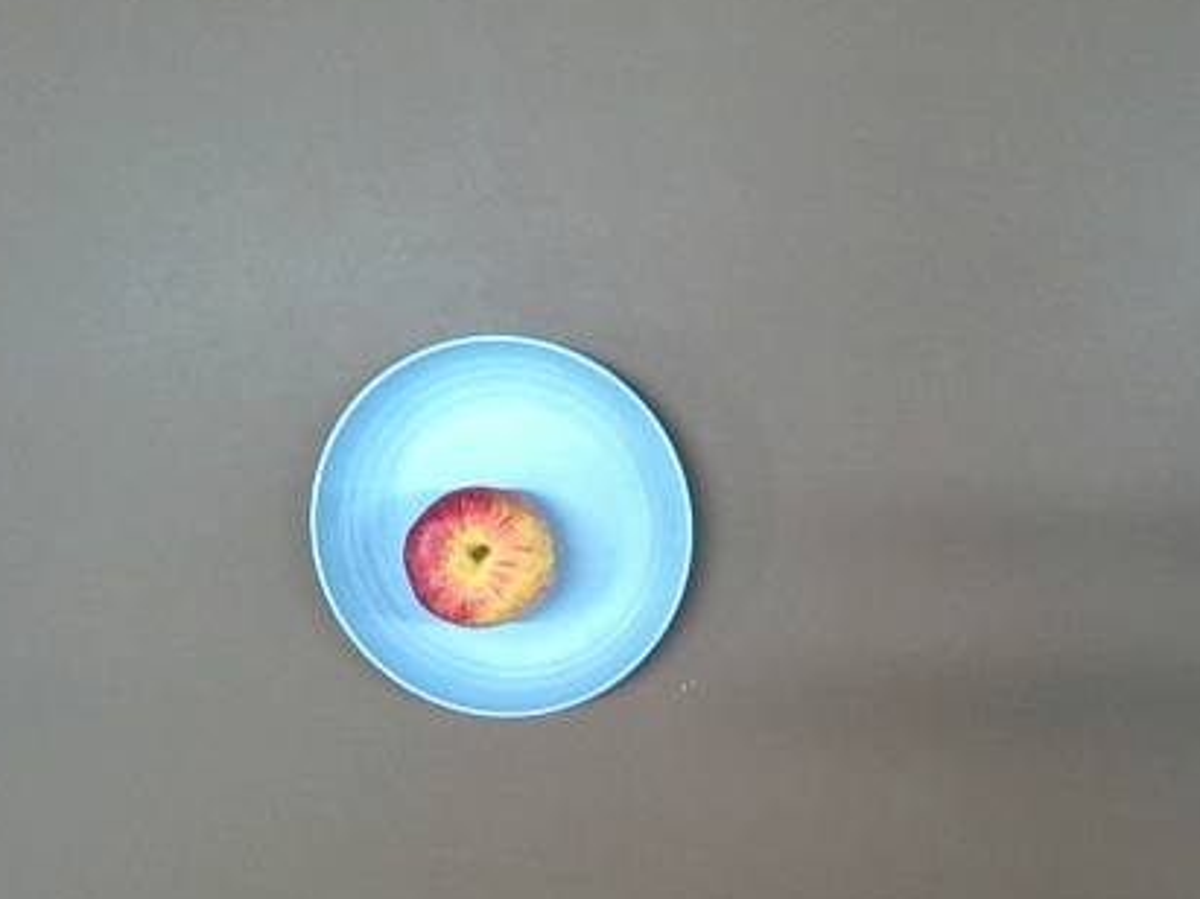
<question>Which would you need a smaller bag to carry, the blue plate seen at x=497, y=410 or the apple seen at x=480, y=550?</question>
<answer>The apple</answer>
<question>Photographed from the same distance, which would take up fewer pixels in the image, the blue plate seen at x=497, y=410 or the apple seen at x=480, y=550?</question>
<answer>The apple</answer>
